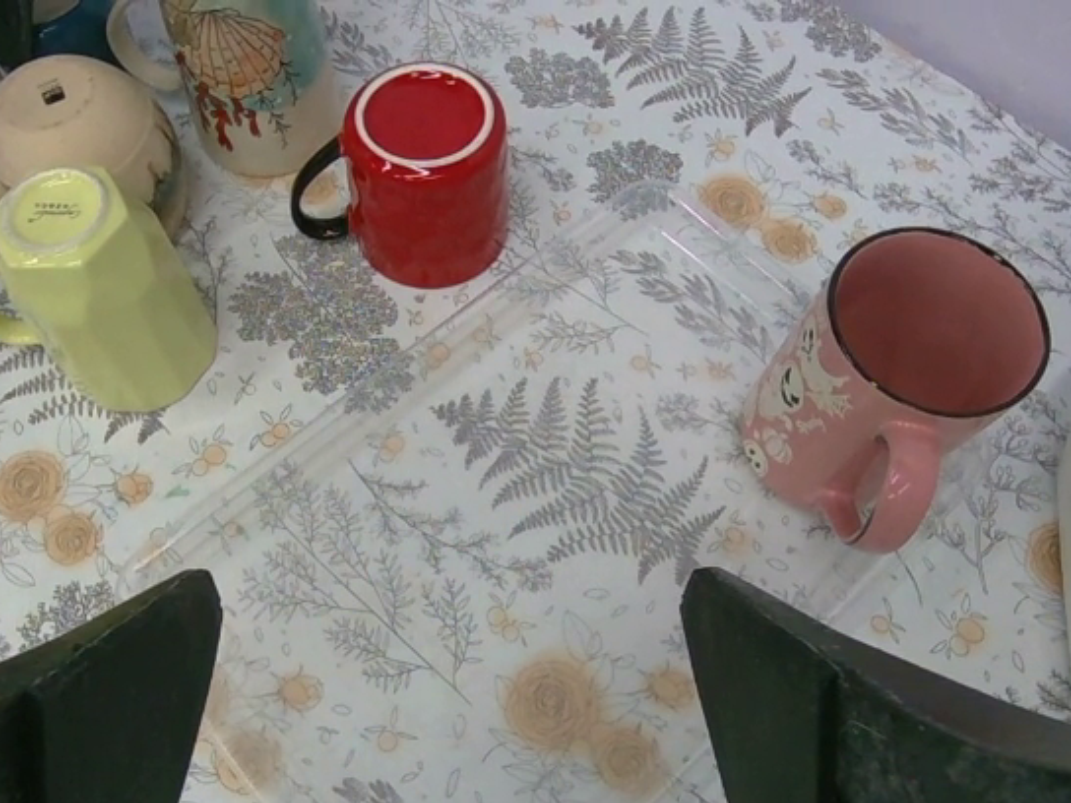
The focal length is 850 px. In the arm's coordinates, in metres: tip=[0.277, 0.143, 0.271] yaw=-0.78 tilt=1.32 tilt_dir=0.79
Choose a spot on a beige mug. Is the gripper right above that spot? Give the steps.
Beige mug: at (73, 117)
Spot straight below the gripper: (461, 770)
Gap right in the image ≈ -0.191 m
Gap up in the image ≈ 0.299 m
Image right, in the arm's axes = (cos(yaw), sin(yaw)) = (cos(-0.78), sin(-0.78)) = (0.711, -0.703)
Image up, in the arm's axes = (-sin(yaw), cos(yaw)) = (0.703, 0.711)
Move = gap right × image right + gap up × image up = -0.191 × (0.711, -0.703) + 0.299 × (0.703, 0.711) = (0.074, 0.347) m
Goal = tip + move = (0.277, 0.143) + (0.074, 0.347) = (0.351, 0.490) m
Length of the move = √(0.074² + 0.347²) = 0.355 m
Lined up (within 0.02 m)? 0.355 ≥ 0.02, so no
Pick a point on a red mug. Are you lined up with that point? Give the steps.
Red mug: at (420, 138)
Spot straight below the gripper: (461, 770)
Gap right in the image ≈ -0.018 m
Gap up in the image ≈ 0.284 m
Image right, in the arm's axes = (cos(yaw), sin(yaw)) = (cos(-0.78), sin(-0.78)) = (0.711, -0.703)
Image up, in the arm's axes = (-sin(yaw), cos(yaw)) = (0.703, 0.711)
Move = gap right × image right + gap up × image up = -0.018 × (0.711, -0.703) + 0.284 × (0.703, 0.711) = (0.187, 0.215) m
Goal = tip + move = (0.277, 0.143) + (0.187, 0.215) = (0.464, 0.358) m
Length of the move = √(0.187² + 0.215²) = 0.285 m
Lined up (within 0.02 m)? 0.285 ≥ 0.02, so no
